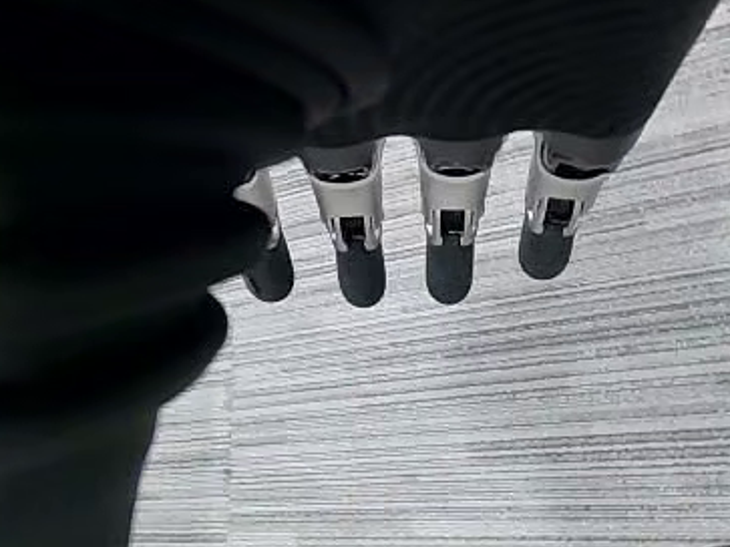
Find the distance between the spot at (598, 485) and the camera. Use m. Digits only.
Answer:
0.598
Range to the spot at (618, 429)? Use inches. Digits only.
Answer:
23.4
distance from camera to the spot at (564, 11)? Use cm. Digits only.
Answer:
6.0
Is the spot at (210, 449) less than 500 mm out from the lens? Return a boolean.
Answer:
False
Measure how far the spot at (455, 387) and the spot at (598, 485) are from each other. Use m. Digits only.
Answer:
0.180
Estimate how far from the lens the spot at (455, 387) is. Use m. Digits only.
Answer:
0.693
